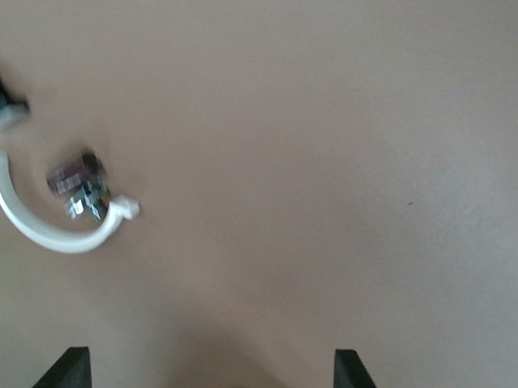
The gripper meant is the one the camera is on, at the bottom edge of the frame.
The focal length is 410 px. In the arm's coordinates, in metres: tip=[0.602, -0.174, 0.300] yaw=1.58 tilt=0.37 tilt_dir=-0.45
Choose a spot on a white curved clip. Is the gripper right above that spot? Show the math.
White curved clip: at (65, 242)
Where the gripper would land: (274, 158)
Error right in the image ~ -0.260 m
Error up in the image ~ -0.113 m
Image right, in the arm's axes = (cos(yaw), sin(yaw)) = (cos(1.58), sin(1.58)) = (-0.009, 1.000)
Image up, in the arm's axes = (-sin(yaw), cos(yaw)) = (-1.000, -0.009)
Move = error right * image right + error up * image up = -0.260 * (-0.009, 1.000) + (-0.113) * (-1.000, -0.009) = (0.115, -0.259) m
Target = tip + move = (0.602, -0.174) + (0.115, -0.259) = (0.717, -0.433) m
Distance to move = sqrt(0.115**2 + (-0.259)**2) = 0.283 m
Lined up (within 0.02 m)? 0.283 >= 0.02, so no
